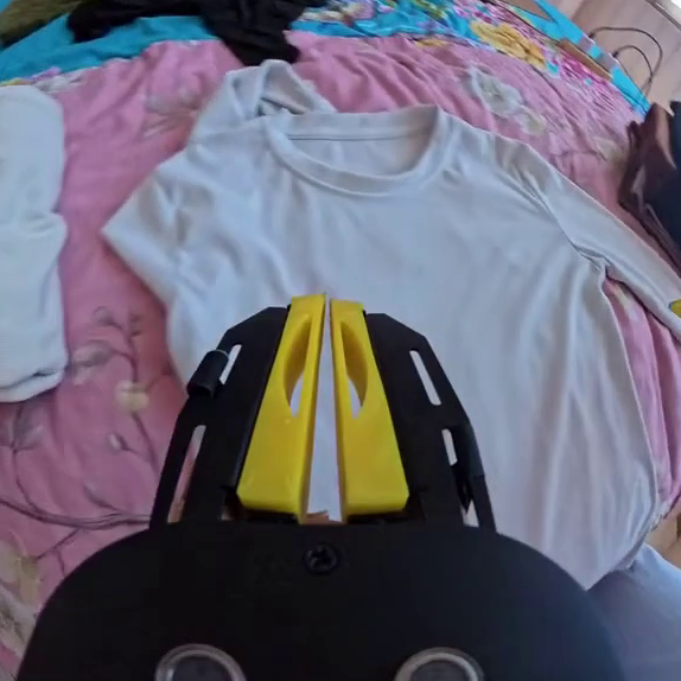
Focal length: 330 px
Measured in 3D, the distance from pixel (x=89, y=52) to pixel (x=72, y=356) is 577 millimetres.
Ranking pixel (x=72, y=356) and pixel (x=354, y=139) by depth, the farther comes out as pixel (x=354, y=139).
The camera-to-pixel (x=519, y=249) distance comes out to 373 millimetres.
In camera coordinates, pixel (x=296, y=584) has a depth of 47 millimetres.
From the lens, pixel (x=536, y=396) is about 329 millimetres away.
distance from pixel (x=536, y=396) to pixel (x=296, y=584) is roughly 357 millimetres
